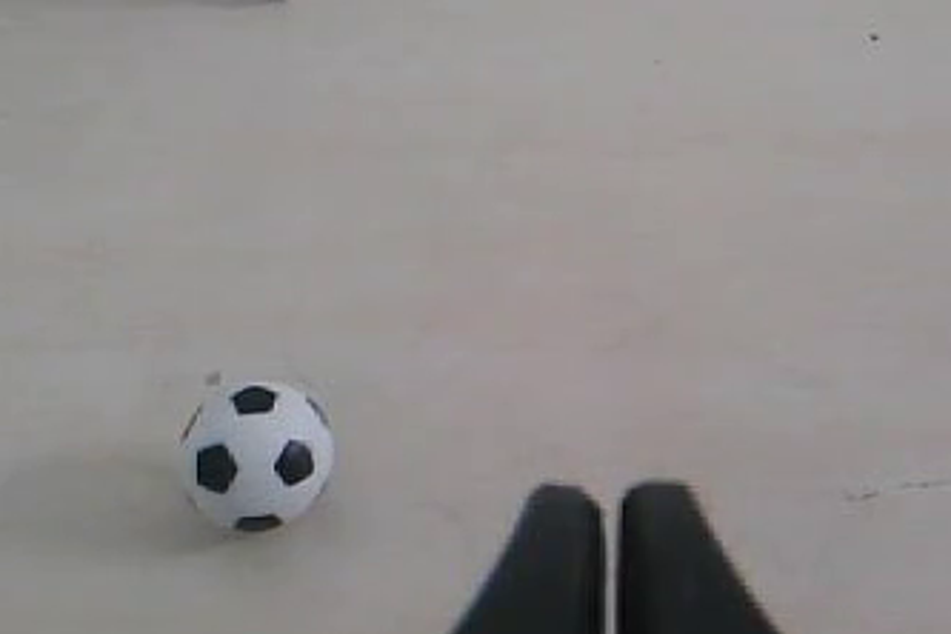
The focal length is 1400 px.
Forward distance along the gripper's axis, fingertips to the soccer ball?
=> 18.7 centimeters.
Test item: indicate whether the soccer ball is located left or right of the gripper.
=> Left.
